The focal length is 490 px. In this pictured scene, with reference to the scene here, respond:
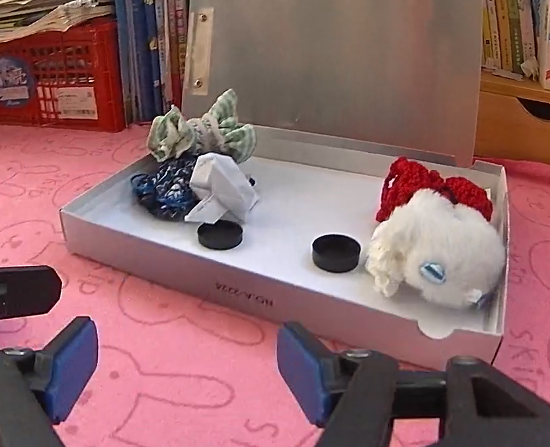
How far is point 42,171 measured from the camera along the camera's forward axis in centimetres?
46.4

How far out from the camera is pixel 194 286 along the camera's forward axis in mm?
292

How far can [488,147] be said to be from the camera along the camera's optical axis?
0.473 metres

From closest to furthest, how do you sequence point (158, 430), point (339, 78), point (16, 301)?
point (16, 301) → point (158, 430) → point (339, 78)

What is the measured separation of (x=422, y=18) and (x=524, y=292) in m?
0.273

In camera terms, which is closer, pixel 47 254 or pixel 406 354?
pixel 406 354

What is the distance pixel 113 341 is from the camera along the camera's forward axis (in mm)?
263

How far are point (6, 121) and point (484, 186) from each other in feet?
2.005

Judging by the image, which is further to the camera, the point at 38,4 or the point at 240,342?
the point at 38,4

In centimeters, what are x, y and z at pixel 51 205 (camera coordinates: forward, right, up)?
(40.2, -19.6, 1.6)

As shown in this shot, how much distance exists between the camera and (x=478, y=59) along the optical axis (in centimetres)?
42.1

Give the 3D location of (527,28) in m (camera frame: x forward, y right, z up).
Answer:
(0.462, 0.287, 0.206)

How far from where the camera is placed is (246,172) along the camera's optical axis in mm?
451

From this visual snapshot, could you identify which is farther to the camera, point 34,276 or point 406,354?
point 406,354

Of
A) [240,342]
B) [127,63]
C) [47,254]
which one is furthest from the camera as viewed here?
[127,63]

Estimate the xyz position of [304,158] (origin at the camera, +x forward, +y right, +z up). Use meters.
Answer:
(0.467, 0.029, 0.062)

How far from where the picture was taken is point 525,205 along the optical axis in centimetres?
41.4

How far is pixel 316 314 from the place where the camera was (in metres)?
0.262

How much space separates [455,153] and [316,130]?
14.3 cm

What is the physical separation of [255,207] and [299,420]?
204 millimetres

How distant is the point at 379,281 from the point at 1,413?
25.6 centimetres

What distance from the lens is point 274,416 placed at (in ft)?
0.733

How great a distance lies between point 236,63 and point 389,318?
349 mm
